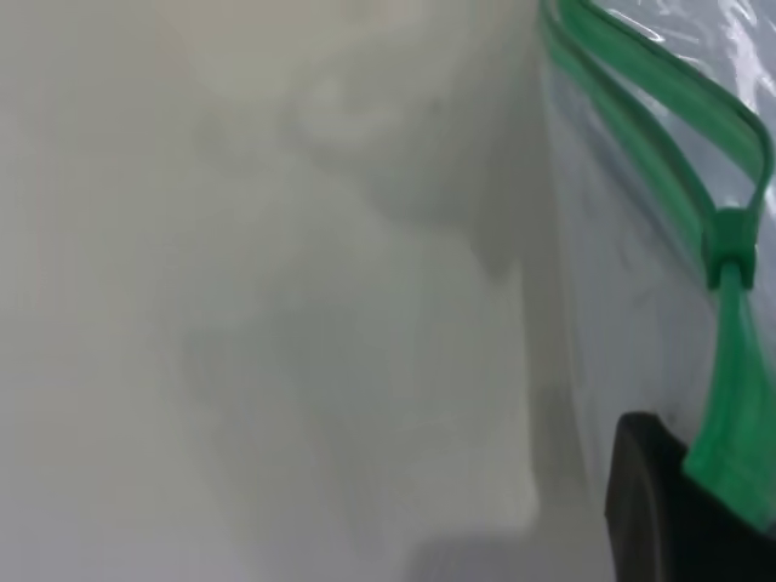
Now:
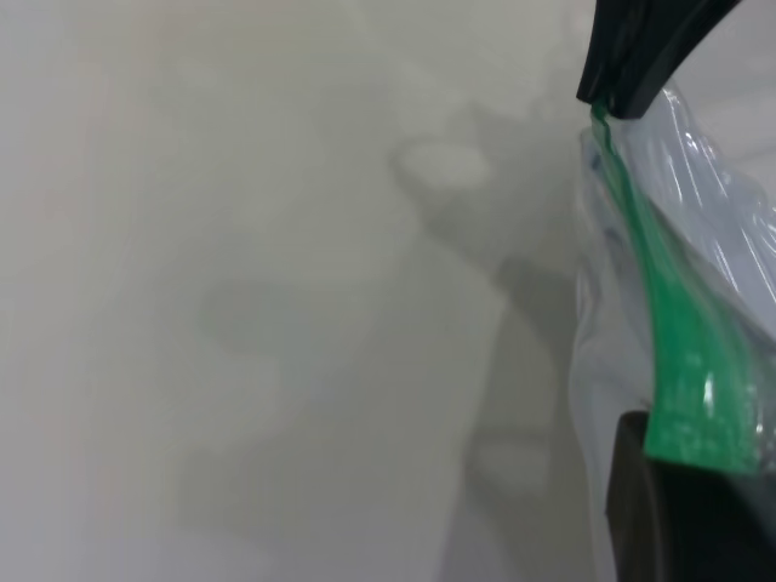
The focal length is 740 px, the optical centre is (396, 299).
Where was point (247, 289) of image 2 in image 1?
[134, 269]
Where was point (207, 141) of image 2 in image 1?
[30, 89]
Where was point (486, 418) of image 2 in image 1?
[452, 340]
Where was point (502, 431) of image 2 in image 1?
[474, 349]
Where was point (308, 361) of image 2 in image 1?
[230, 338]
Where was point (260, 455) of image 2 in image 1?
[208, 469]
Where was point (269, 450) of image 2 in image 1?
[217, 460]
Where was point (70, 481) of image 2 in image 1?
[14, 565]
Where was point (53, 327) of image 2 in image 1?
out of view
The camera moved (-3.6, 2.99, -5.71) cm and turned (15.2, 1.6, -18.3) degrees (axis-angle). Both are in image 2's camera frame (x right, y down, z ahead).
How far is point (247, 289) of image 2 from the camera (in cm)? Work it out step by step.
Match in image 1: (134, 269)
Lens distortion: small
With the camera's turn undone = (134, 269) rotated by (-15.2, -1.6, 18.3) degrees = (100, 378)
Parallax in x = 100 − 247 = -147 px
Pixels from centre = 100 − 396 = -296 px
Depth = (focal length × move right − pixels from centre × move ahead) / parallax = (740 × (-3.6) − (-296) × (-5.71)) / (-147) = (-2664 − 1690.16) / (-147) = -4354.16 / (-147) = 29.6 cm
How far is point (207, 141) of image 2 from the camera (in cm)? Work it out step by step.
Match in image 1: (30, 89)
Lens distortion: small
With the camera's turn undone = (30, 89) rotated by (-15.2, -1.6, 18.3) degrees = (77, 185)
Parallax in x = 77 − 207 = -130 px
Pixels from centre = 77 − 396 = -319 px
Depth = (focal length × move right − pixels from centre × move ahead) / parallax = (740 × (-3.6) − (-319) × (-5.71)) / (-130) = (-2664 − 1821.49) / (-130) = -4485.49 / (-130) = 34.5 cm
